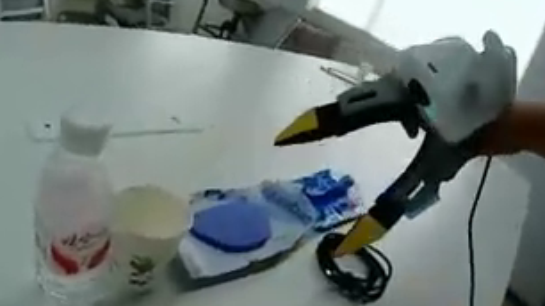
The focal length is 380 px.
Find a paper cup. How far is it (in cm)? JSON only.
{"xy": [152, 217], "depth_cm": 30.1}
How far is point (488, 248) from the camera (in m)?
0.663
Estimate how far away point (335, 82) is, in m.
1.399
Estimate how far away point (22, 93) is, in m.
0.543
